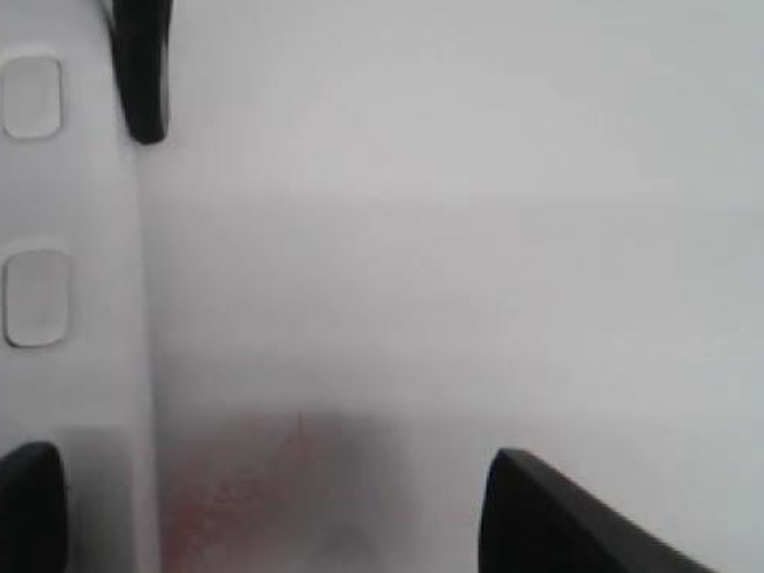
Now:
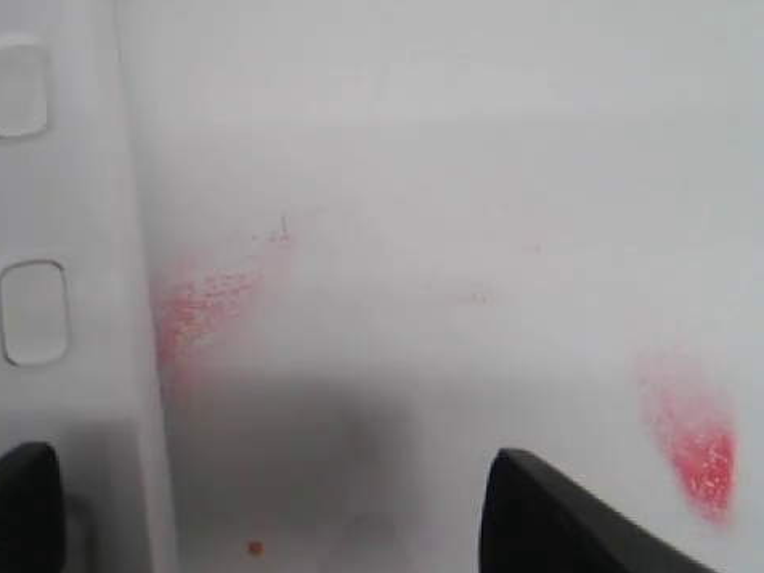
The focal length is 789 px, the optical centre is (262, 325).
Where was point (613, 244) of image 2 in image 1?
[636, 474]
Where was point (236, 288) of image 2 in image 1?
[246, 495]
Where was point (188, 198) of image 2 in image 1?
[202, 395]
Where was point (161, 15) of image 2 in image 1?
[185, 204]
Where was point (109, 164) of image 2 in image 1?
[127, 377]
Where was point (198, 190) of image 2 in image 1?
[212, 387]
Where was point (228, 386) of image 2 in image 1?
out of view
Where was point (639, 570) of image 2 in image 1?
on the gripper
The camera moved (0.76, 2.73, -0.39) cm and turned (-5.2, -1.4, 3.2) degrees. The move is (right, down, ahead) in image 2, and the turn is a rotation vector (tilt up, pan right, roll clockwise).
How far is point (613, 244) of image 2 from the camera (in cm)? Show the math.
Match in image 1: (636, 474)
Lens distortion: small
Corrected for the turn = (636, 474) rotated by (5.2, 1.4, -3.2) degrees = (661, 381)
Shift in y = 381 - 244 = 137 px
Pixels from centre = 381 - 325 = 56 px
Depth = (focal length · move down - pixels from centre · move ahead) / shift = (789 · 2.73 - 56 · (-0.39)) / 137 = (2153.97 - (-21.84)) / 137 = 2175.81 / 137 = 15.9 cm
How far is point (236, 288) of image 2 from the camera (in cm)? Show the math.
Match in image 1: (246, 495)
Lens distortion: small
Corrected for the turn = (246, 495) rotated by (5.2, 1.4, -3.2) degrees = (273, 421)
Shift in y = 421 - 288 = 133 px
Pixels from centre = 421 - 325 = 96 px
Depth = (focal length · move down - pixels from centre · move ahead) / shift = (789 · 2.73 - 96 · (-0.39)) / 133 = (2153.97 - (-37.44)) / 133 = 2191.41 / 133 = 16.5 cm
